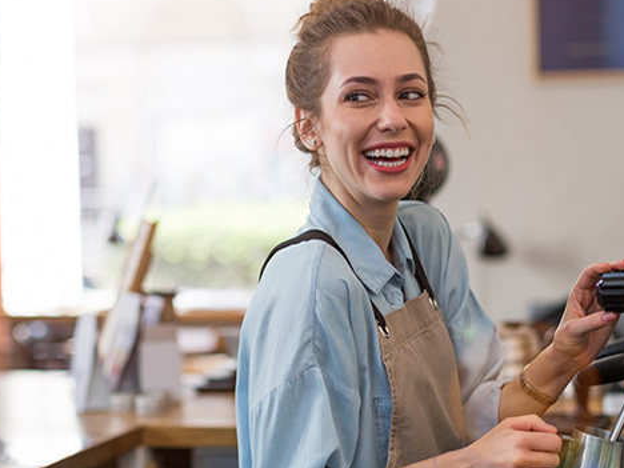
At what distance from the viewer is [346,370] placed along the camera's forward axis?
121cm

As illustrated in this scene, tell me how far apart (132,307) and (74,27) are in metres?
4.18

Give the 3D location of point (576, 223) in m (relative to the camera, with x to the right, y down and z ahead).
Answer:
(1.08, -0.04, 4.04)

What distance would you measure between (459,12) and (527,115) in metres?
0.52

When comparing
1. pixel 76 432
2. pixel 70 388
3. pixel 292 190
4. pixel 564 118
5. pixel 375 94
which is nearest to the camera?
pixel 375 94

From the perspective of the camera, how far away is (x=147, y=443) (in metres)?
2.21

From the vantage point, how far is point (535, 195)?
4074 millimetres

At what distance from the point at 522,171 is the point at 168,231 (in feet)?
8.55

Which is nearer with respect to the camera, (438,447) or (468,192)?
(438,447)

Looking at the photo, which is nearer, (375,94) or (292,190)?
(375,94)

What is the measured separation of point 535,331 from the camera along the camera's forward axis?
2442 millimetres

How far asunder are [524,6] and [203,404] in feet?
7.91

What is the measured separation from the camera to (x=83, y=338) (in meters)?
2.45

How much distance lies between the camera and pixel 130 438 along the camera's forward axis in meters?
2.16

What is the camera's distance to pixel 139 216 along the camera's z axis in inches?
98.2

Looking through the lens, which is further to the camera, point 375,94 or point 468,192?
point 468,192

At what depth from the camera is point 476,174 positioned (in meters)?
4.14

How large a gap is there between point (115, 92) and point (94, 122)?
0.22 metres

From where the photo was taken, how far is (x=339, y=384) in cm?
120

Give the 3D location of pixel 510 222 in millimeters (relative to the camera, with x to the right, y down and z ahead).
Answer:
(820, -50, 4122)

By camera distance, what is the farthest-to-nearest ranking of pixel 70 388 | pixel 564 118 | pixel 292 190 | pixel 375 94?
pixel 564 118, pixel 70 388, pixel 292 190, pixel 375 94

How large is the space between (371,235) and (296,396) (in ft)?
0.97

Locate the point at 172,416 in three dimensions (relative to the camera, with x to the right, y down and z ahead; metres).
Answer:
(-0.31, 0.41, 2.30)
